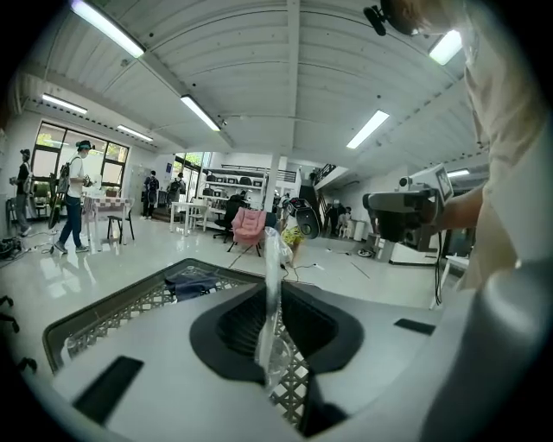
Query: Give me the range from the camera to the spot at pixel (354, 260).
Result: roughly 288 cm
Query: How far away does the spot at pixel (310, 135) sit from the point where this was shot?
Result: roughly 278 cm
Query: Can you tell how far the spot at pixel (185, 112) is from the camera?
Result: roughly 208 cm
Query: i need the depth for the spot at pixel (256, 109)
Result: roughly 210 cm
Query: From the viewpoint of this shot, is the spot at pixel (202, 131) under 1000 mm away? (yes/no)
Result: no
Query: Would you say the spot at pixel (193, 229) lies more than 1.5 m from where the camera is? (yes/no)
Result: yes
